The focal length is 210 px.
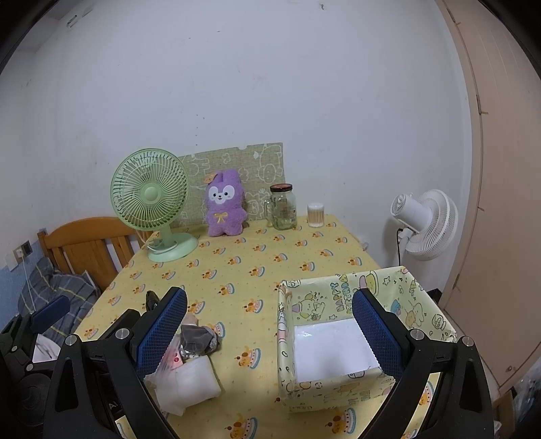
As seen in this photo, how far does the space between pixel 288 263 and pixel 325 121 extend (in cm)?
52.2

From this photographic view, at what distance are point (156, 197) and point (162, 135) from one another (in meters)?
0.342

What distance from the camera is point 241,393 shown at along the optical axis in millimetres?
211

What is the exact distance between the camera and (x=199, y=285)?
447 millimetres

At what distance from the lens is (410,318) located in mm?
224

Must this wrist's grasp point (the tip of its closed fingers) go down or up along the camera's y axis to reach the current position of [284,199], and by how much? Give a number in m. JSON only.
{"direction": "up", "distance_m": 0.138}

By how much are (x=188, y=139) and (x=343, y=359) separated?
762mm

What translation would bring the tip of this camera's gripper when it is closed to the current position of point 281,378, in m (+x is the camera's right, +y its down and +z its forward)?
(0.010, 0.091, 0.018)

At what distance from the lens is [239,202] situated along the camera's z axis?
674 mm

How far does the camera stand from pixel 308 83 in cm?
59.5

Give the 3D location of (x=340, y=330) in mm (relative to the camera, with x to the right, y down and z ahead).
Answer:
(109, 150, 278)

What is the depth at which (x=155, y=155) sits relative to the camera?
0.435 metres

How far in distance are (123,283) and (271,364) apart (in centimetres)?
45.0

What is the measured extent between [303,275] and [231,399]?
0.301 m

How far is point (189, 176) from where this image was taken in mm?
707

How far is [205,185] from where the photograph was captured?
72.5cm

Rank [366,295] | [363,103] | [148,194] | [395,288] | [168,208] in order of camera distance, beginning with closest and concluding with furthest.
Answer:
[366,295] < [395,288] < [148,194] < [168,208] < [363,103]

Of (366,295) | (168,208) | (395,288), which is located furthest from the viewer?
(168,208)

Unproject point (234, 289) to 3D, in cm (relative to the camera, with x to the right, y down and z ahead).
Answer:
(-7.3, 12.2, 42.6)

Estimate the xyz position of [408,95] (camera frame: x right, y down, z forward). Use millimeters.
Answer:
(601, -585, 596)

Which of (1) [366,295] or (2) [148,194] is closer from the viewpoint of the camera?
(1) [366,295]

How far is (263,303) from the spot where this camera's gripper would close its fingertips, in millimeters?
270

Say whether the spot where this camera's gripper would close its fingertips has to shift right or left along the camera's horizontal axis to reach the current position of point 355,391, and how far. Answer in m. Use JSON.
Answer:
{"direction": "right", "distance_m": 0.081}

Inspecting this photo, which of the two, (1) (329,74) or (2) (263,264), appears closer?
(2) (263,264)

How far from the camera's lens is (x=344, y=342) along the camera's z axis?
0.259 m

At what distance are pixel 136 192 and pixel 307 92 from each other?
63.5cm

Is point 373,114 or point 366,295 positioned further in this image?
point 373,114
